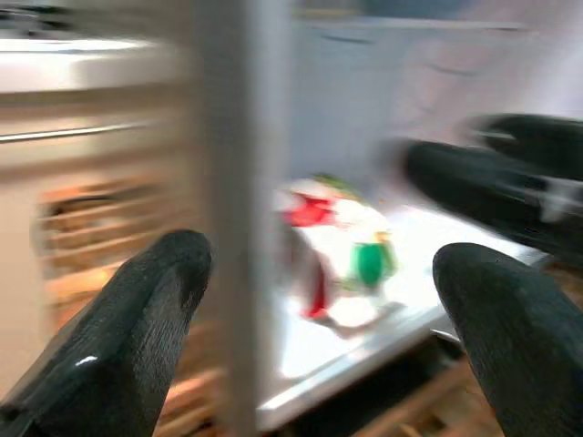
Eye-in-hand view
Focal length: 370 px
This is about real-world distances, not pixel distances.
Checking: how far is the spot at 131,410 from the spot at 374,260?
191 millimetres.

How far is the spot at 295,220 located from the spot at 490,327?
178 millimetres.

how much behind the spot at 538,309 is the spot at 85,267
283 millimetres.

From the camera, how far is the spot at 374,260?
236 millimetres.

Is it the case that the spot at 330,346 is closer to the camera than the spot at 131,410?
No.

how far behind the spot at 490,327, depth-wise, is the spot at 295,220?
172 millimetres.

